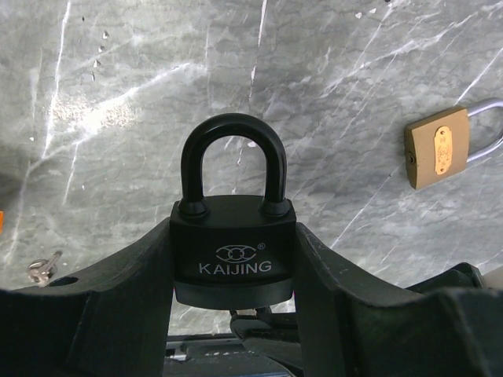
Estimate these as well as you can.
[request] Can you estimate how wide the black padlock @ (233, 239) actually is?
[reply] 5.4 cm
